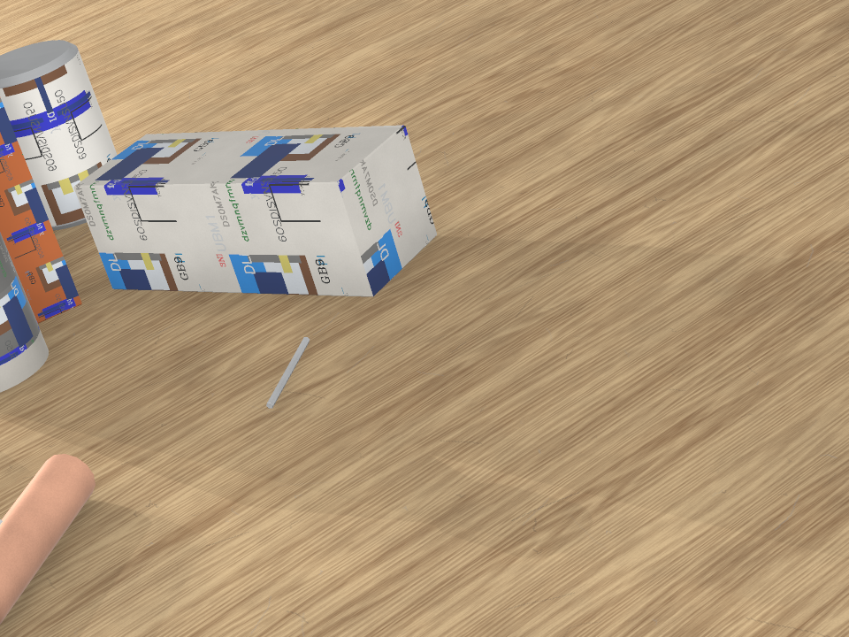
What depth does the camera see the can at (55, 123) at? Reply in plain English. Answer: It's about 1.176 metres away.
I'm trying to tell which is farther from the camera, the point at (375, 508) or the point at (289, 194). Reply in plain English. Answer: Farther: the point at (289, 194)
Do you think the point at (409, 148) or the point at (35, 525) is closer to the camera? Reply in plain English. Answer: The point at (35, 525) is closest.
